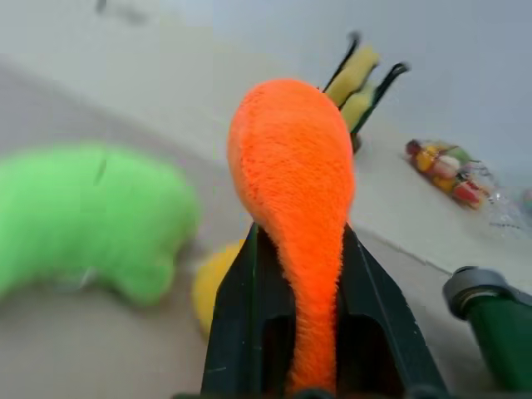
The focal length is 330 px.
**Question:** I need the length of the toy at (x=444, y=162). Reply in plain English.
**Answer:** Taking its longest dimension, the toy at (x=444, y=162) measures about 0.133 m.

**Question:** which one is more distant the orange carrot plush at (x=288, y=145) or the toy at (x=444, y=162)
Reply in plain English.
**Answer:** Depth comparison of the orange carrot plush at (x=288, y=145) and the toy at (x=444, y=162): the farther is the toy.

